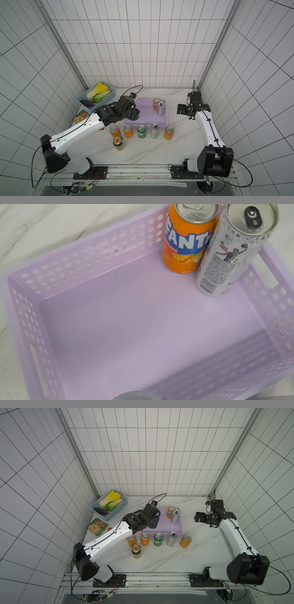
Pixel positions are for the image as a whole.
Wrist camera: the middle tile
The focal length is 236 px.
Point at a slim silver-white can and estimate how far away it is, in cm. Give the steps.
Location: (232, 247)
Edge pixels: (215, 231), (254, 256)
Apparent size = √((254 − 215)² + (256 − 231)²) = 46 px
Physical size ≈ 4.9 cm
Depth = focal length × physical size ÷ apparent size = 236 × 4.9 ÷ 46 = 25.1 cm
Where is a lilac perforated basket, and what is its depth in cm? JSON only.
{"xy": [123, 333], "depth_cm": 35.3}
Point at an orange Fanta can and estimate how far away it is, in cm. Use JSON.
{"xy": [188, 235], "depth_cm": 28.8}
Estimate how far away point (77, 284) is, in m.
0.378
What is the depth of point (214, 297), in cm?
36.4
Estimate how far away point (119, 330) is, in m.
0.354
